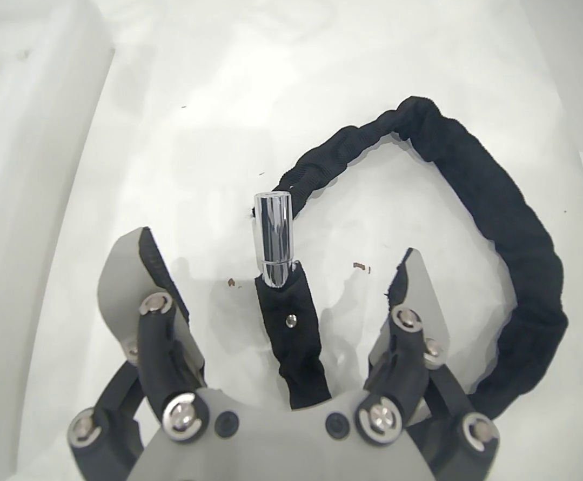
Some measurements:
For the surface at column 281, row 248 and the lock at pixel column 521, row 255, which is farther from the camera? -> the lock at pixel column 521, row 255
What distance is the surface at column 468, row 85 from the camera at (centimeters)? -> about 21.9cm
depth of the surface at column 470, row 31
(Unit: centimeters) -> about 23.8cm
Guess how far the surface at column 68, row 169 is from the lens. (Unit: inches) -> about 6.3in
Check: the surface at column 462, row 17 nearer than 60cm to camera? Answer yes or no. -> yes
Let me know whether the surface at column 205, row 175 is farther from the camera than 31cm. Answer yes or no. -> no
